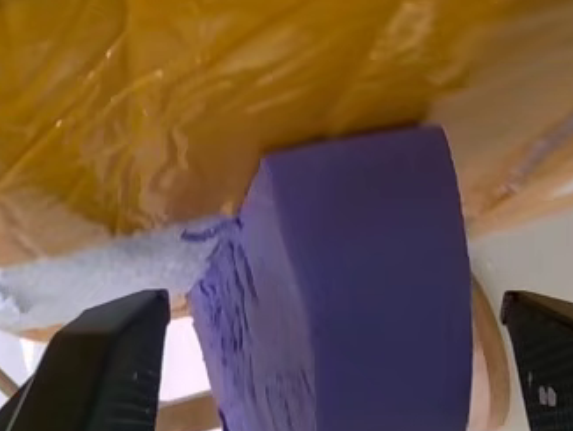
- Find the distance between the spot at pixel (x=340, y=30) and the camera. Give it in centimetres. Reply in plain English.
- The camera sees the spot at pixel (x=340, y=30) at a depth of 6.7 cm.
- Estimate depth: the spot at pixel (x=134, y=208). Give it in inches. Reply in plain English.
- The distance between the lens and the spot at pixel (x=134, y=208) is 3.5 in.
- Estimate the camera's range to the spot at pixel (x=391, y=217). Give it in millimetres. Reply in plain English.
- Seen from the camera, the spot at pixel (x=391, y=217) lies at a depth of 76 mm.
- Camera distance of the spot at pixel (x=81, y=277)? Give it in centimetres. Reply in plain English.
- The spot at pixel (x=81, y=277) has a depth from the camera of 11.0 cm.
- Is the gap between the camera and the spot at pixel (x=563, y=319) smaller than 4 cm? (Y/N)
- N
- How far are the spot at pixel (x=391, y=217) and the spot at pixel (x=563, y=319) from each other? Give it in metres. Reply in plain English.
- distance from the spot at pixel (x=391, y=217) to the spot at pixel (x=563, y=319) is roughly 0.030 m
